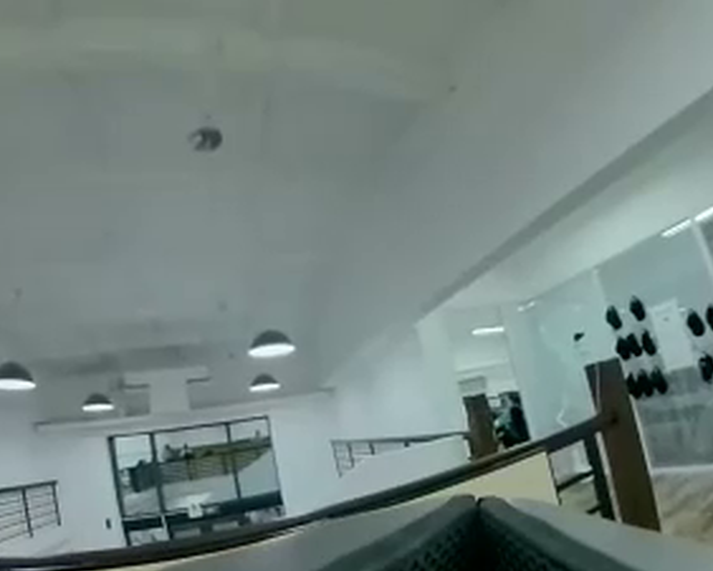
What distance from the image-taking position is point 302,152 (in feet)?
10.691

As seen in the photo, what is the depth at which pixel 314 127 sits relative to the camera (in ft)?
9.912

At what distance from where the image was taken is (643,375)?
2.928 metres

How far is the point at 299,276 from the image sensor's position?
520.3 cm

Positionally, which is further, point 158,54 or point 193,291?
point 193,291

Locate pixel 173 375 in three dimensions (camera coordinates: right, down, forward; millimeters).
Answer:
(-2968, 1374, 6074)

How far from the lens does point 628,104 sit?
51.46 inches

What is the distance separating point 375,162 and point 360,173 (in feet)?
0.591

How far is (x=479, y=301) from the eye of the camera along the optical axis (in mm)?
4435

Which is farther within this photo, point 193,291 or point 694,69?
point 193,291

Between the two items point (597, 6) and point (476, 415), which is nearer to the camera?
point (597, 6)

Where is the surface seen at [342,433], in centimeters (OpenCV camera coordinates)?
(-28.9, 232.1, 589.1)

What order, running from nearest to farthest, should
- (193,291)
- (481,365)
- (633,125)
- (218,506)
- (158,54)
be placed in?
1. (633,125)
2. (158,54)
3. (481,365)
4. (193,291)
5. (218,506)

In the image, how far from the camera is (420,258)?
10.222 ft

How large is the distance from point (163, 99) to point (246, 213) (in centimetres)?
146.8

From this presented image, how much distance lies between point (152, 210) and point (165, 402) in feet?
11.908

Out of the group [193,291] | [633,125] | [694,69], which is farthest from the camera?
[193,291]

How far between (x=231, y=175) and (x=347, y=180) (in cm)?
104.8

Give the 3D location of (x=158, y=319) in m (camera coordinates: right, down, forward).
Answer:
(-2.791, 0.443, 5.362)

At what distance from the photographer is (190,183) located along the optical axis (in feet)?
10.955

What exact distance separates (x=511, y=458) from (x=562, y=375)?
3201 millimetres

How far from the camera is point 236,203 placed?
145.76 inches

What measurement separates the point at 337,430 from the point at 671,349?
4867 mm
